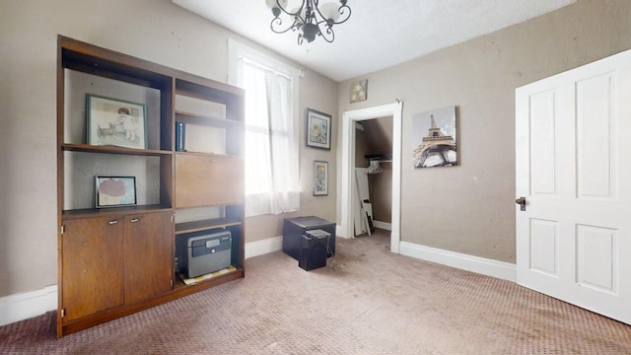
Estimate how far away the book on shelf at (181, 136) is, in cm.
212.7
